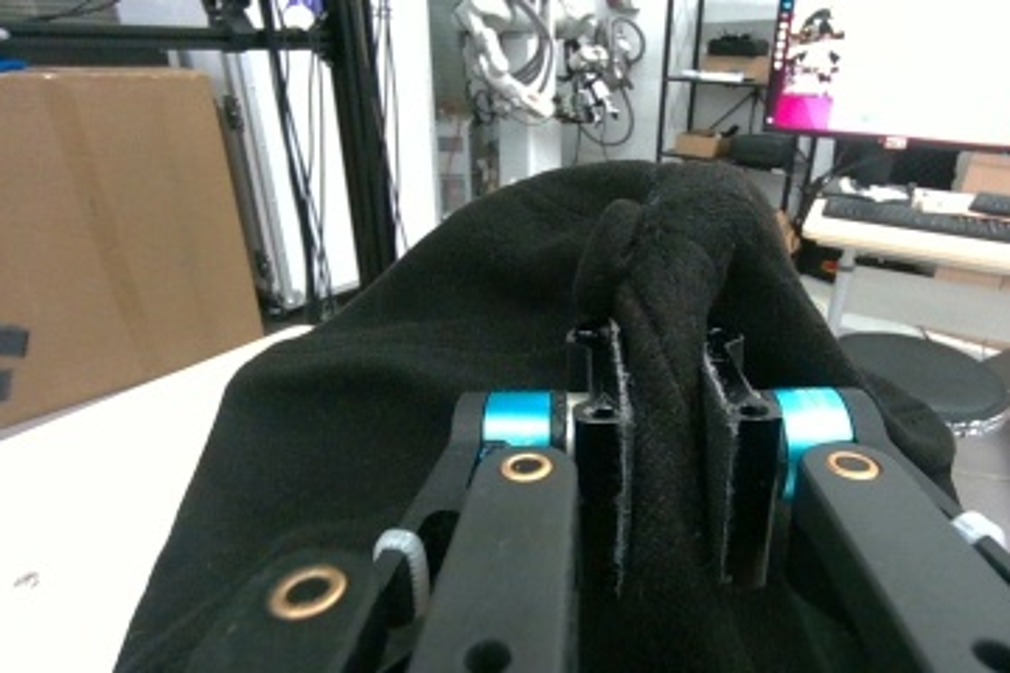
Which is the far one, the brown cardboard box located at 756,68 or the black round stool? the brown cardboard box
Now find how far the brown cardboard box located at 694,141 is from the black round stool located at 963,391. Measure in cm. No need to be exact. 238 cm
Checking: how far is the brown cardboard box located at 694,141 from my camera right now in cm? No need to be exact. 315 cm
